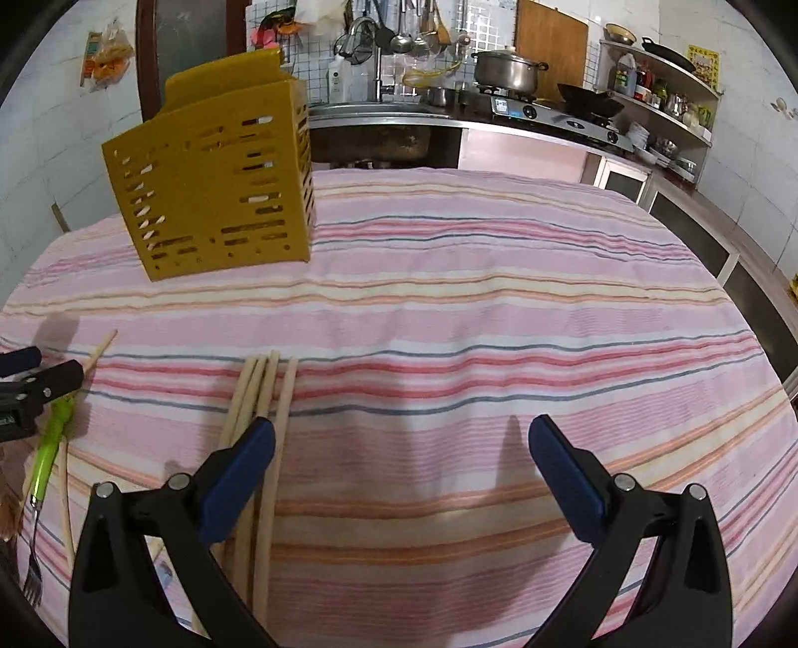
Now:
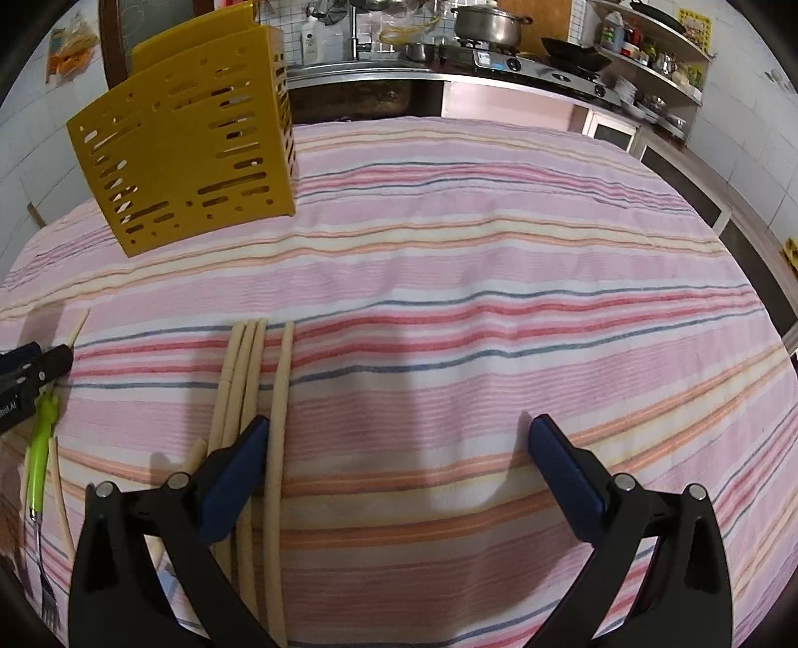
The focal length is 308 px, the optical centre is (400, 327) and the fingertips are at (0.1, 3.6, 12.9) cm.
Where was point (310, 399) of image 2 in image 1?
[310, 430]
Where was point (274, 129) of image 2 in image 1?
[294, 181]
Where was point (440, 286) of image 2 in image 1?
[436, 339]
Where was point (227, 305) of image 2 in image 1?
[241, 340]
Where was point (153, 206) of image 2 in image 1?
[178, 238]
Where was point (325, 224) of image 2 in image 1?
[336, 273]
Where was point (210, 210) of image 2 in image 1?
[231, 248]
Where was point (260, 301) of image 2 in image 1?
[271, 340]
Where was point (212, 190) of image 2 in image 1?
[234, 230]
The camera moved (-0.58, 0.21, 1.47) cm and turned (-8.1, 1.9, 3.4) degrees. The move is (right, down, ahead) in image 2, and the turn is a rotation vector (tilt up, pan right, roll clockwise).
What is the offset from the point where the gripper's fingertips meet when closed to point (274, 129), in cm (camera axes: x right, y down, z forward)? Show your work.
Match in image 1: (294, 181)
Lens distortion: too large to triangulate
Depth by eye ≈ 14.2 cm
Right of the camera ≈ -7.4 cm
Down from the camera ≈ -11.6 cm
From the fingertips = (right, down, depth) − fingertips = (-7.4, -11.6, 14.2) − (0.1, 3.6, 12.9) = (-7.5, -15.2, 1.3) cm
Between the fingers? no
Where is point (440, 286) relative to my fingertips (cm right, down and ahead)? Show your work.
Match in image 1: (436, 339)
Lens distortion: small
With the camera's turn undone = (436, 339) rotated by (8.1, -1.9, -3.4) degrees = (425, 294)
Shift in x = 425 − 440 = -15 px
Pixels from centre = 425 − 400 = 25 px
Depth = (focal length × move right − pixels from centre × move ahead) / shift = (308 × (-0.58) − 25 × 1.47) / (-15) = (-178.64 − 36.75) / (-15) = -215.39 / (-15) = 14.4 cm
Right of the camera = (x − centre x) × depth / focal length = (440 − 400) × 14.4 / 308 = 1.9 cm
Down from the camera = (y − centre y) × depth / focal length = (286 − 327) × 14.4 / 308 = -1.9 cm
From the fingertips = (right, down, depth) − fingertips = (1.9, -1.9, 14.4) − (0.1, 3.6, 12.9) = (1.8, -5.5, 1.5) cm
Between the fingers? no
